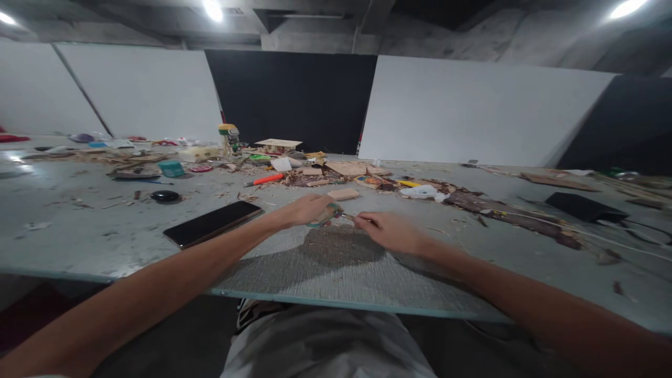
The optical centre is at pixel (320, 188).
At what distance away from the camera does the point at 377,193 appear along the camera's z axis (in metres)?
0.520

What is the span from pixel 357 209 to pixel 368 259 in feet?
0.544

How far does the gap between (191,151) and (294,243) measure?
0.727 metres

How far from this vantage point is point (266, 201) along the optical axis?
440mm

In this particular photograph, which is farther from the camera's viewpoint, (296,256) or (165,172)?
(165,172)

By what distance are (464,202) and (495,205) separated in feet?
0.298

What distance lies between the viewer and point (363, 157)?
1593 mm

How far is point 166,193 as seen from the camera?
43.0cm

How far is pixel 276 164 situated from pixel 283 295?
0.583 metres

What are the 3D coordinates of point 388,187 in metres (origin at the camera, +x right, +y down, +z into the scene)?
(0.225, -0.003, 0.549)

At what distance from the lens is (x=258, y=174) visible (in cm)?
63.0

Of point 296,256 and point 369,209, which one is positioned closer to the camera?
point 296,256

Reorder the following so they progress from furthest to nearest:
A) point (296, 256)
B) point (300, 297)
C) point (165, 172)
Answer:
point (165, 172), point (296, 256), point (300, 297)

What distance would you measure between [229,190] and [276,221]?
0.335 meters

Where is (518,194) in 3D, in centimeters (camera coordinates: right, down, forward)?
(68.6, 3.3, 57.5)

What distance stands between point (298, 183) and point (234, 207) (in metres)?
0.226

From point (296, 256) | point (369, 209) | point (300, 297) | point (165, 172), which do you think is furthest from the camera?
point (165, 172)

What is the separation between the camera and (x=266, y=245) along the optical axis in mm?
293

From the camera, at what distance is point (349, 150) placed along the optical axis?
1561 mm

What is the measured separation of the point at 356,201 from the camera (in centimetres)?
46.6

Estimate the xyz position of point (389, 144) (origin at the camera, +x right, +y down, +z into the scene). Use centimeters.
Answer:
(67.7, -57.2, 164.0)

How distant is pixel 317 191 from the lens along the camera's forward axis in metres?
0.516

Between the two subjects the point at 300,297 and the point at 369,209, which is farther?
the point at 369,209
